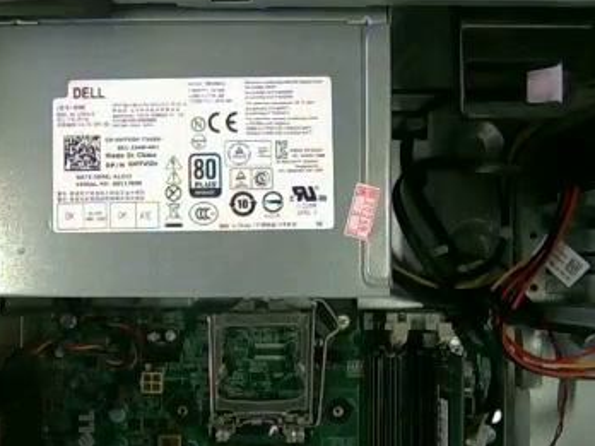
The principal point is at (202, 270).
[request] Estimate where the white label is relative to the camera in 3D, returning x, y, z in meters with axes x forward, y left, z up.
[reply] (0.187, 0.009, 0.030)
